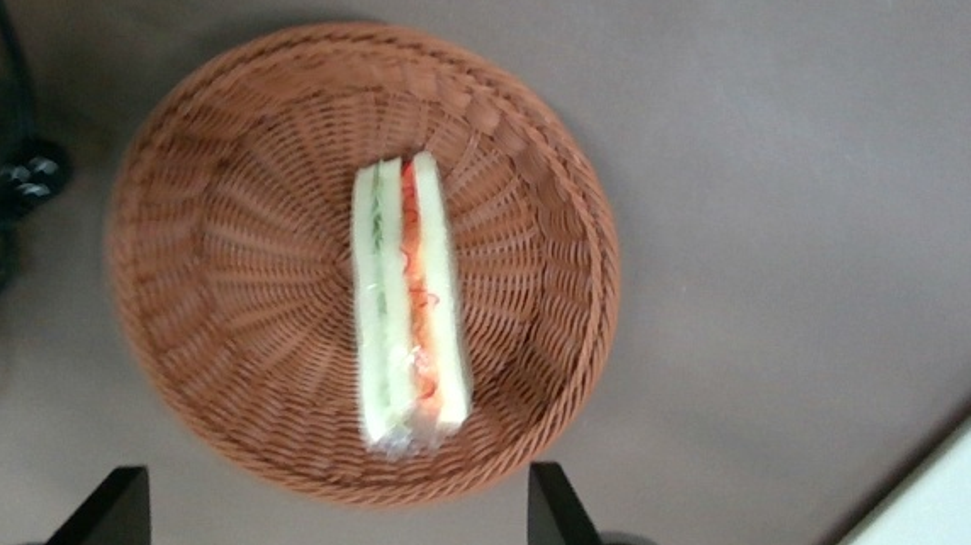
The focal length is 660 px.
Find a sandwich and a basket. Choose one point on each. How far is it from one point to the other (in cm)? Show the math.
Sandwich: at (411, 306), depth ~ 30.9 cm
Basket: at (158, 238), depth ~ 38.2 cm
Gap across the image ~ 15.2 cm
Depth gap = 38.2 - 30.9 = 7.3 cm
Distance = sqrt(gap across the image**2 + depth gap**2) = sqrt(15.2**2 + 7.3**2) = 16.9 cm
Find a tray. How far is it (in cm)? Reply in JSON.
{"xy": [924, 544], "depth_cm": 42.8}
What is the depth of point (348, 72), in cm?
35.7
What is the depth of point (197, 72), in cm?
34.4
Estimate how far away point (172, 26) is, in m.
0.383
